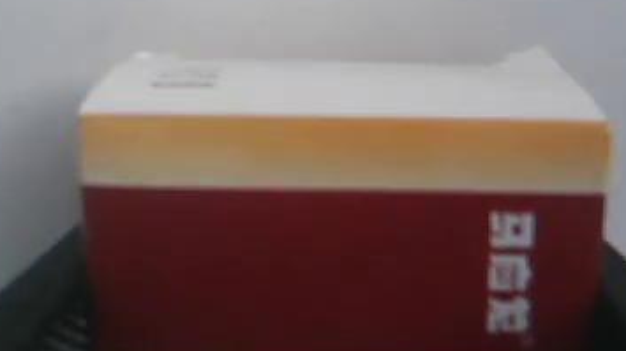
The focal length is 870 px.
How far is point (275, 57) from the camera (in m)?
0.13
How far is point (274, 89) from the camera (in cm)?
9.9
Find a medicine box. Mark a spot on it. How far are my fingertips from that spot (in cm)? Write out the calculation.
Where the fingertips would meet: pixel (349, 278), depth ≈ 12.0 cm
Medicine box: pixel (341, 272), depth ≈ 9.2 cm
Ahead = object depth − fingertip depth = 9.2 − 12.0 = -2.8 cm
Right of the fingertips ≈ -0.1 cm
Down from the fingertips ≈ -0.8 cm
Distance = √(ahead² + right² + down²) = √((-2.8)² + (-0.1)² + (-0.8)²) = 2.9 cm
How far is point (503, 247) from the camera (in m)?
0.09
